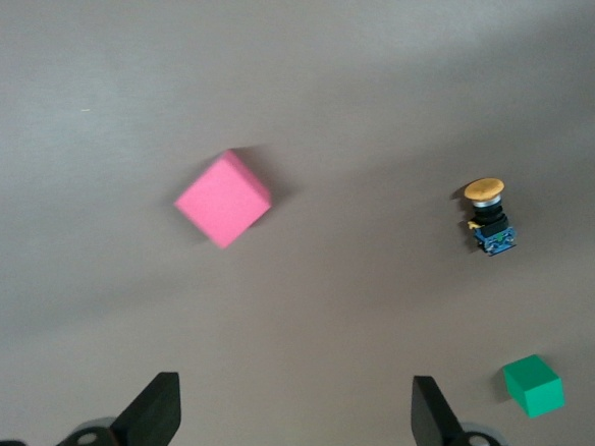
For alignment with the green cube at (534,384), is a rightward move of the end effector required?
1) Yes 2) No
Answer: 1)
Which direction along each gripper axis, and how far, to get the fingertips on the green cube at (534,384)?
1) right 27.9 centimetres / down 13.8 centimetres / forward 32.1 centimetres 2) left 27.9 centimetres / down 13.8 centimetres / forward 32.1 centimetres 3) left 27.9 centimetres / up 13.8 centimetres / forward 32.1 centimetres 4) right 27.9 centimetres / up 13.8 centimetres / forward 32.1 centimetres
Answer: 1)
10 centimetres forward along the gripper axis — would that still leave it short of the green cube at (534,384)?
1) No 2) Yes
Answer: 2)
